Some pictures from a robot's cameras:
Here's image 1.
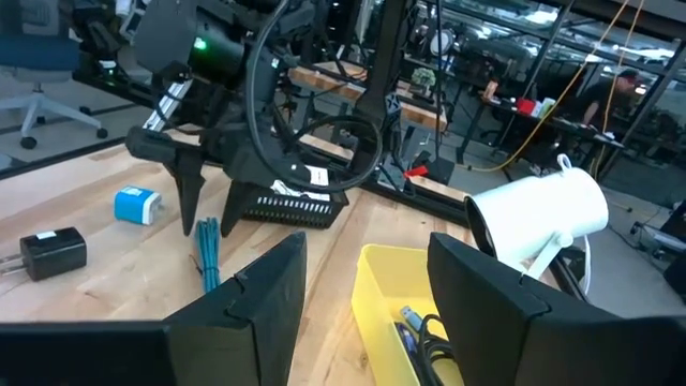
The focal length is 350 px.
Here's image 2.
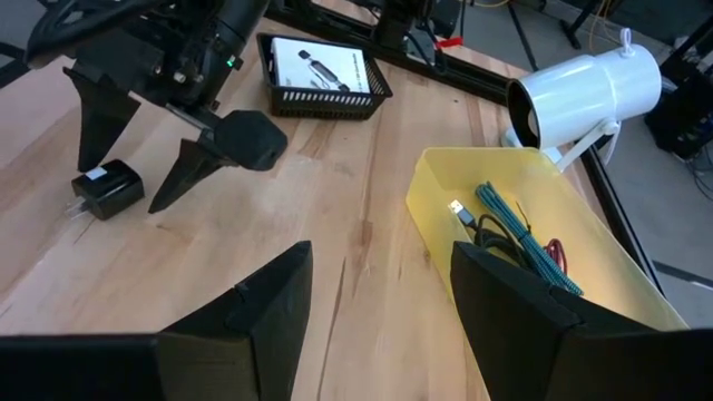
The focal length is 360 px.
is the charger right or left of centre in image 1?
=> left
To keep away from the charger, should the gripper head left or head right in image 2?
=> right
